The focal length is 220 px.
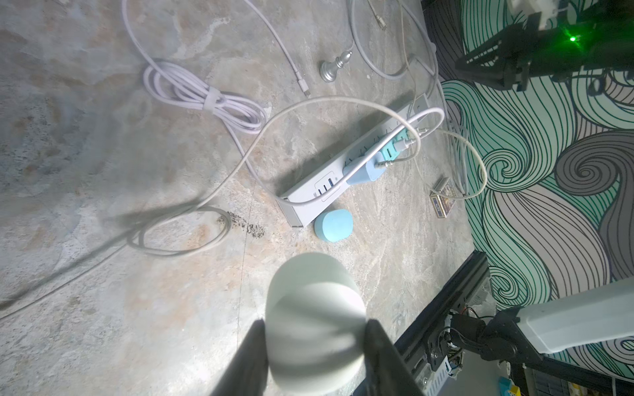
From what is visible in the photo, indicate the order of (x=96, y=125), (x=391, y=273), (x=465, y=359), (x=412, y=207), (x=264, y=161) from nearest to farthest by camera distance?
(x=96, y=125) < (x=264, y=161) < (x=391, y=273) < (x=412, y=207) < (x=465, y=359)

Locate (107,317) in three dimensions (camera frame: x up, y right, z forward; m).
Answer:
(-0.091, -0.172, 0.186)

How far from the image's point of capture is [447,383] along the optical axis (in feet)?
1.543

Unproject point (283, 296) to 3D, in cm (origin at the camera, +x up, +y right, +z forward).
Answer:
(-3.2, -1.1, 8.1)

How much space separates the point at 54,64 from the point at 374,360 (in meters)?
0.303

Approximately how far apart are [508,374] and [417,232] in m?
0.593

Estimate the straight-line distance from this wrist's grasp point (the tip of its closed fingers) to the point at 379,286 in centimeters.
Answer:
32.5

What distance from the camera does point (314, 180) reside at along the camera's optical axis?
0.288m

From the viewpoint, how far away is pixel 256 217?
0.270 m

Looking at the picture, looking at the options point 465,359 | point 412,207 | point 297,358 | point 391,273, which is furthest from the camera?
point 465,359

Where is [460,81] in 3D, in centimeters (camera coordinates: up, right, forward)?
(32.3, 42.0, 63.3)

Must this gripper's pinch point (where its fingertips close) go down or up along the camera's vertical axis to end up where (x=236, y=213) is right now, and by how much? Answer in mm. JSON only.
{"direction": "up", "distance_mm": 38}

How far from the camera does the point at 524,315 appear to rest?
0.361 metres

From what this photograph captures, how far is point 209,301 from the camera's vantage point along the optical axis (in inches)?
9.13

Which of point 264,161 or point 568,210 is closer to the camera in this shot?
point 264,161

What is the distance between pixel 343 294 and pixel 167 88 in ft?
0.849

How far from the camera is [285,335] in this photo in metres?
0.081

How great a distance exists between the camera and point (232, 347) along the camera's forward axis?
0.240 metres

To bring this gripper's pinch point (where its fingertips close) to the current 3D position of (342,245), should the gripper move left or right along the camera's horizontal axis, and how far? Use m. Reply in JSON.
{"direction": "right", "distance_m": 0.045}

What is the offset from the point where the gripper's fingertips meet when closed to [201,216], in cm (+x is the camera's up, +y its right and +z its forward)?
(3.6, -11.8, 14.0)

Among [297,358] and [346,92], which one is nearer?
[297,358]

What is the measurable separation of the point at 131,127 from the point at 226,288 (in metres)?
0.175

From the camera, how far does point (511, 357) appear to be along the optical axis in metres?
0.370

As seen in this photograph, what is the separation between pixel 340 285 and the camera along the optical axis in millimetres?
83

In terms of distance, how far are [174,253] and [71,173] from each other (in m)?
0.101

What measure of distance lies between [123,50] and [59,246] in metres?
0.172

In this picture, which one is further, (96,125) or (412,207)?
(412,207)
